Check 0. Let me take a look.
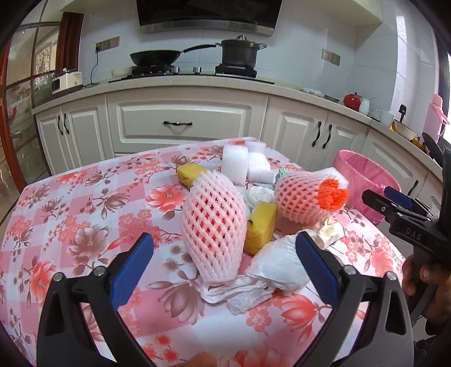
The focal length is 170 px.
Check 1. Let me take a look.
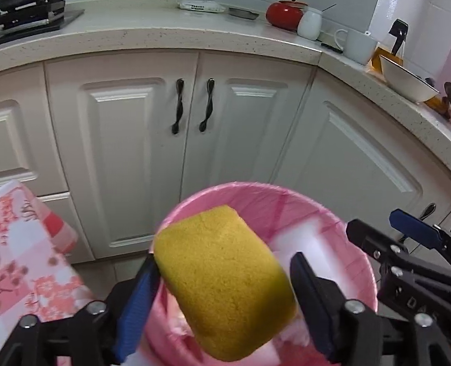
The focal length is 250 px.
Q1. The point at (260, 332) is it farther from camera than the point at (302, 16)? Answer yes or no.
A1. No

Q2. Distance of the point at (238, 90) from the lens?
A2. 53.5 cm

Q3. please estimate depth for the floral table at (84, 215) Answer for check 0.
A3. 23.4 cm

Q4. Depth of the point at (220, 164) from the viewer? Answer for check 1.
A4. 67.8 cm

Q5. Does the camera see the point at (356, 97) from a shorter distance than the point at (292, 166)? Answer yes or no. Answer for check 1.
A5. Yes

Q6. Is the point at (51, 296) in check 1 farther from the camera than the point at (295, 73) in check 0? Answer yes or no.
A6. No

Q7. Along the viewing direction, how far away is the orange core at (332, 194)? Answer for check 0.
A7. 18.3 cm

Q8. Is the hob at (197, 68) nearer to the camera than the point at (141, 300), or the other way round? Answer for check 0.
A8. The point at (141, 300)

